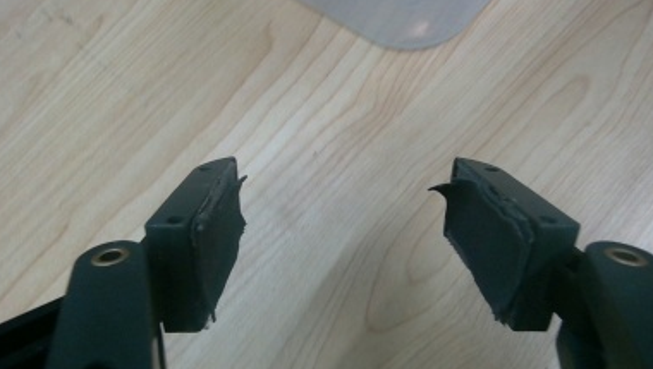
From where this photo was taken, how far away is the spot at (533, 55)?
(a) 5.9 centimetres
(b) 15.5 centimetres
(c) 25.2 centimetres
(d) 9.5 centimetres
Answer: (b) 15.5 centimetres
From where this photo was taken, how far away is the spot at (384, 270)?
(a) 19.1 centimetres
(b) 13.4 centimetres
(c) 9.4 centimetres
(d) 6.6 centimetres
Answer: (b) 13.4 centimetres
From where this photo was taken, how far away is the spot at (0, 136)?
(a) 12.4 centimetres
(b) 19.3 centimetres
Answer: (b) 19.3 centimetres
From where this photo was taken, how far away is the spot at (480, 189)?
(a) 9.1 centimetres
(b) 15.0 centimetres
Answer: (a) 9.1 centimetres
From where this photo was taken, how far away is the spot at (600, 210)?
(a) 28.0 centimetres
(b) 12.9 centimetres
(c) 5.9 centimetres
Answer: (b) 12.9 centimetres
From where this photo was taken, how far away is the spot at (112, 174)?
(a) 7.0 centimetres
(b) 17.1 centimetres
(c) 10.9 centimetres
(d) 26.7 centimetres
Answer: (b) 17.1 centimetres
